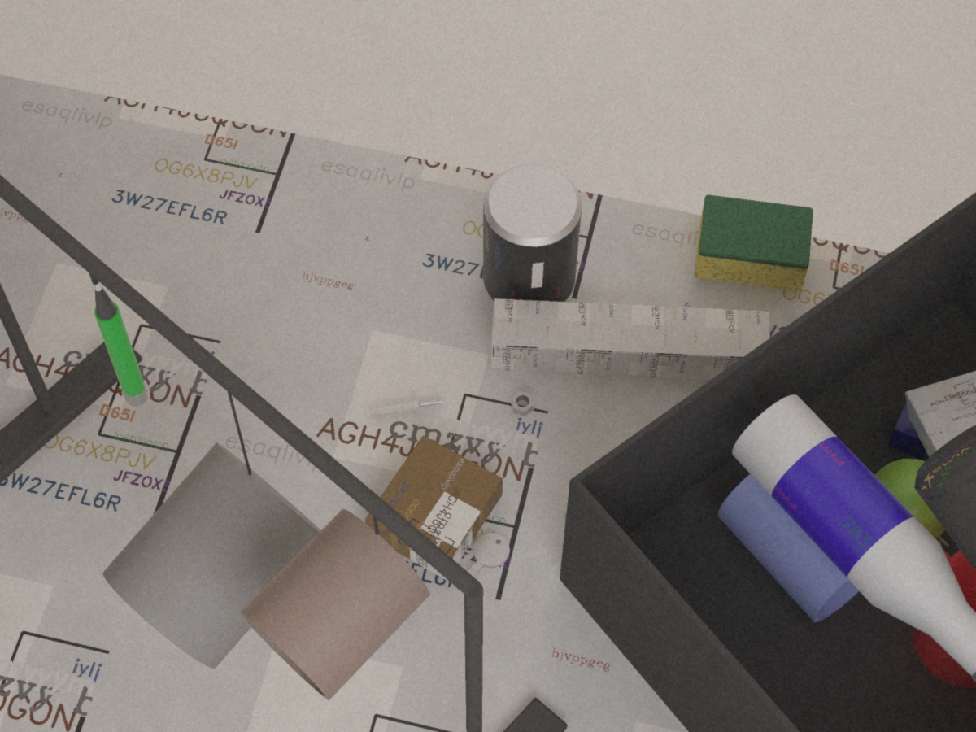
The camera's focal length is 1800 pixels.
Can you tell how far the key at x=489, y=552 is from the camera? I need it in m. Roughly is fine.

1.3

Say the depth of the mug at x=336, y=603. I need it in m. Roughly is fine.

1.0

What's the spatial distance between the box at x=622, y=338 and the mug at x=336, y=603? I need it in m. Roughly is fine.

0.5

